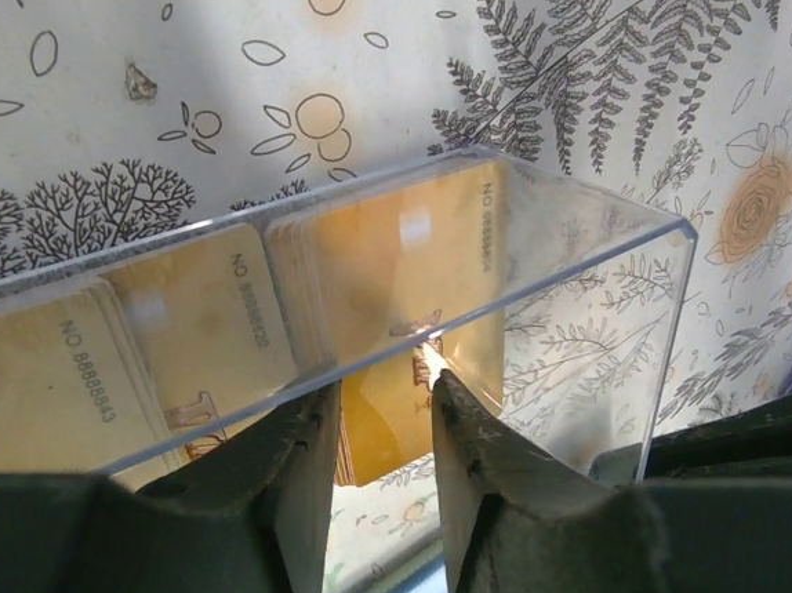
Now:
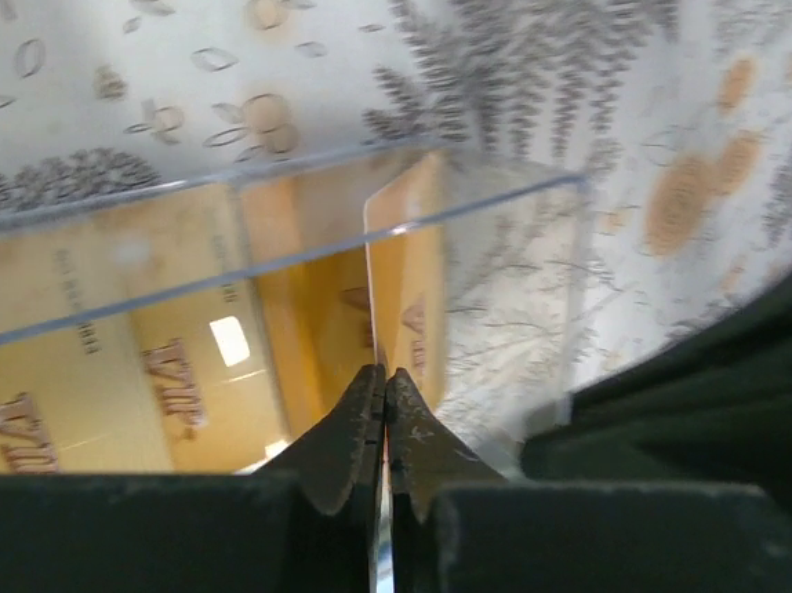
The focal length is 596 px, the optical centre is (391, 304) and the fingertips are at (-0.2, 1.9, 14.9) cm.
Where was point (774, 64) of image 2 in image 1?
out of view
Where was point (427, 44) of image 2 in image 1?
[504, 34]
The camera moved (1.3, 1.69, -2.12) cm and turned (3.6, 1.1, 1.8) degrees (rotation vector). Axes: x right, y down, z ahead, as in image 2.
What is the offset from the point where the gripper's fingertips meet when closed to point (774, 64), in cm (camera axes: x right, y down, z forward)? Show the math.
Match in image 1: out of view, so can't triangulate
Estimated depth ≈ 26.2 cm
Right of the camera ≈ 17.1 cm
Down from the camera ≈ -10.7 cm
From the fingertips = (right, down, depth) − fingertips = (17.1, -10.7, 26.2) − (-0.2, 1.9, 14.9) = (17.3, -12.6, 11.3) cm
Would closing now pinch that exact spot? no
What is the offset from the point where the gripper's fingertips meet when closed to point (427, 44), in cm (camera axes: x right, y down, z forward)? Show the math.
Match in image 1: (504, 34)
Lens distortion: small
With the camera's turn undone = (504, 34) rotated by (-3.6, -1.1, -1.8) degrees = (482, 76)
Disparity in x = 482 − 427 = 55 px
Pixels from centre = 482 − 391 = 91 px
Depth = (focal length × move right − pixels from centre × move ahead) / disparity = (596 × 1.3 − 91 × (-2.12)) / 55 = (774.8 − (-192.92)) / 55 = 967.72 / 55 = 17.6 cm
Right of the camera = (x − centre x) × depth / focal length = (427 − 391) × 17.6 / 596 = 1.1 cm
Down from the camera = (y − centre y) × depth / focal length = (44 − 304) × 17.6 / 596 = -7.7 cm
From the fingertips = (right, down, depth) − fingertips = (1.1, -7.7, 17.6) − (-0.2, 1.9, 14.9) = (1.3, -9.6, 2.7) cm
Would closing now pinch that exact spot? no
